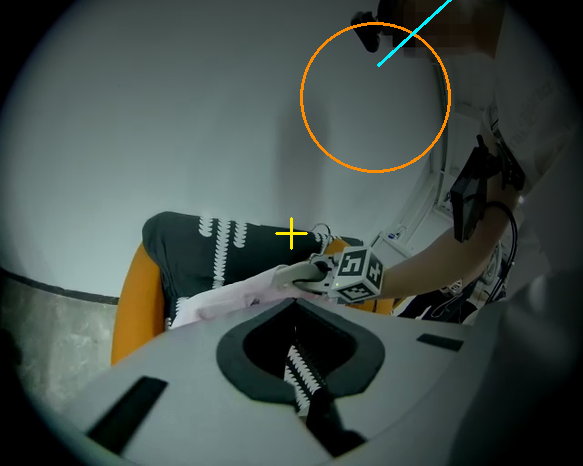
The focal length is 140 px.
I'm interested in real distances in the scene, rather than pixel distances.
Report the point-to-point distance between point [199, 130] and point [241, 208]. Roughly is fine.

about 12 in

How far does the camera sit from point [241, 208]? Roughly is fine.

about 20 in

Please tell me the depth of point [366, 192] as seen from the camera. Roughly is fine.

about 34 in

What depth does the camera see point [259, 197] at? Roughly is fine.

about 20 in

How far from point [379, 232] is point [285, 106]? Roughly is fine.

about 61 in

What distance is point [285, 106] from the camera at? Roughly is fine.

about 14 in

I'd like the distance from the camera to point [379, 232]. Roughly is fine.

about 56 in

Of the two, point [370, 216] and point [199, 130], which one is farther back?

point [370, 216]

